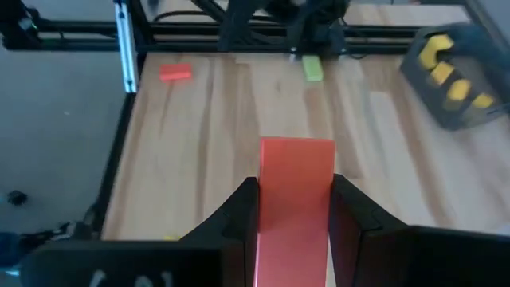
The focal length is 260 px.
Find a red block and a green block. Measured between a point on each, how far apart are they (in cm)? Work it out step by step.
Red block: pixel (174, 72), depth ≈ 51.2 cm
Green block: pixel (312, 66), depth ≈ 53.4 cm
Offset in the image plane ≈ 28.0 cm
Depth offset = 53.4 - 51.2 = 2.2 cm
Distance = √(offset in the image plane² + depth offset²) = √(28.0² + 2.2²) = 28.1 cm
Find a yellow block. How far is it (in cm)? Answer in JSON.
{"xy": [440, 43], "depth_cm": 50.9}
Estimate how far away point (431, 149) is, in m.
0.461
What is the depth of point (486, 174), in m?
0.441
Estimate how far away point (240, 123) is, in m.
0.472
